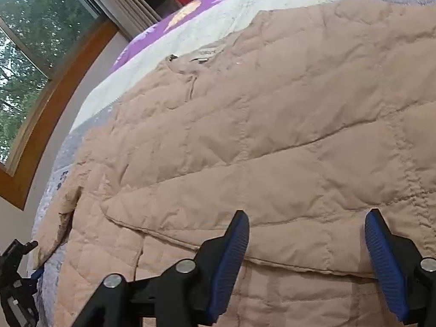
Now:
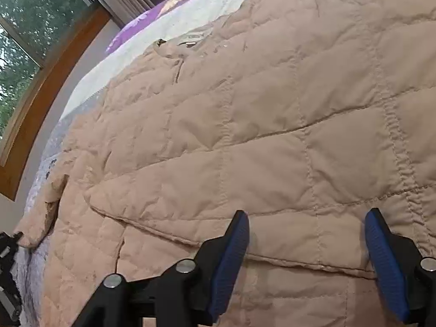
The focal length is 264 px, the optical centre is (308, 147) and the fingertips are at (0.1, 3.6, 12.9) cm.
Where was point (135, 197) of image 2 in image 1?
[156, 209]
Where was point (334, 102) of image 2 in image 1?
[344, 117]
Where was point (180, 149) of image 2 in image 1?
[200, 164]
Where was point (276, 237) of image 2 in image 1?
[290, 244]
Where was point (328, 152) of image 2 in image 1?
[339, 163]
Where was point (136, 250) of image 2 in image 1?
[155, 259]
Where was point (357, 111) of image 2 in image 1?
[365, 125]
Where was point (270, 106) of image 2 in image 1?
[285, 122]
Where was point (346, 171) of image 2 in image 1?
[356, 179]
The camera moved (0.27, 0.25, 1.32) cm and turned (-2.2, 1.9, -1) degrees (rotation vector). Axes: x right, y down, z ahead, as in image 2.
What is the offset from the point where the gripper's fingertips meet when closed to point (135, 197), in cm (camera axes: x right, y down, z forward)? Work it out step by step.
In image 1: (156, 209)
Lens distortion: too large to triangulate
Depth by eye ~ 20.4 cm
Right of the camera ~ -16.1 cm
Down from the camera ~ 4.7 cm
Offset = (right, down, depth) - fingertips = (-16.1, 4.7, 20.4) - (0.1, 3.6, 12.9) = (-16.2, 1.1, 7.5) cm
If I closed now, would that point be between the fingertips? no
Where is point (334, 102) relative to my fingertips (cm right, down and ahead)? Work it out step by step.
In image 1: (344, 117)
Lens distortion: small
Corrected for the turn = (344, 117) rotated by (2.2, -1.9, 1) degrees = (336, 107)
Parallax in y = 107 - 102 = 5 px, too small to triangulate
Depth by eye ~ 16.4 cm
Right of the camera = (x - centre x) * depth / focal length = (334 - 308) * 16.4 / 264 = 1.6 cm
Down from the camera = (y - centre y) * depth / focal length = (102 - 147) * 16.4 / 264 = -2.8 cm
Offset = (right, down, depth) - fingertips = (1.6, -2.8, 16.4) - (0.1, 3.6, 12.9) = (1.5, -6.4, 3.5) cm
If I closed now, would that point be between the fingertips? no
